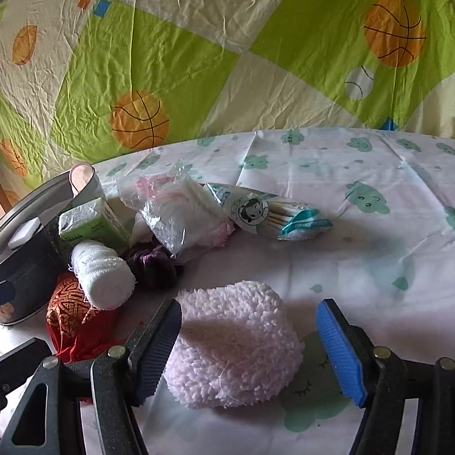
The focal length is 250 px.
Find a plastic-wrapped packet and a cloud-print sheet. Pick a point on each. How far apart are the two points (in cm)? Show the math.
Plastic-wrapped packet: at (181, 214), depth ≈ 17.2 cm
Cloud-print sheet: at (438, 254), depth ≈ 15.9 cm
Difference across the image ≈ 21.0 cm
Depth difference = 17.2 - 15.9 = 1.3 cm
Distance = √(difference across the image² + depth difference²) = √(21.0² + 1.3²) = 21.0 cm
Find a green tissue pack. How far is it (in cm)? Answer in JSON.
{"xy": [93, 220], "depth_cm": 17.3}
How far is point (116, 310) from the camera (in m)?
0.157
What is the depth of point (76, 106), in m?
0.412
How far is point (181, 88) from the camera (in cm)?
40.0
